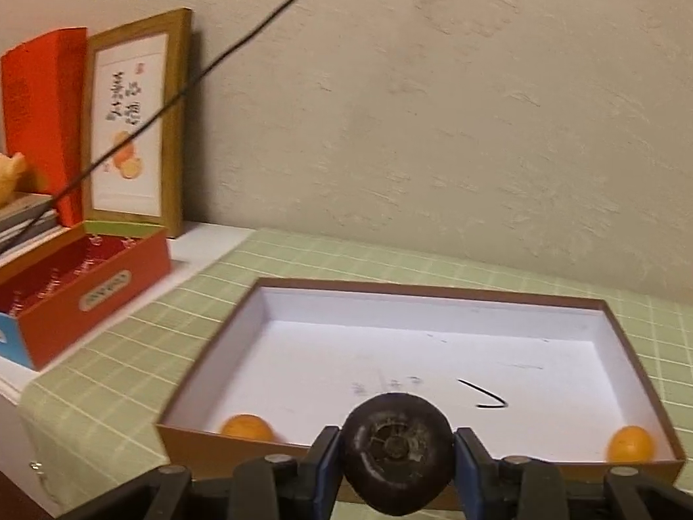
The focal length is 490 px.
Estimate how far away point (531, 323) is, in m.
0.439
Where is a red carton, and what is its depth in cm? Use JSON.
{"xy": [41, 73], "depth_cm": 59.9}
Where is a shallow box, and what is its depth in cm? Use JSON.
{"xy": [300, 352], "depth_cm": 41.6}
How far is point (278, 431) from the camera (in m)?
0.333
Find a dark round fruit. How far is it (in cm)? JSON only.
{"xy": [399, 456], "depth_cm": 13.5}
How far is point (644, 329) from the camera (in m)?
0.468
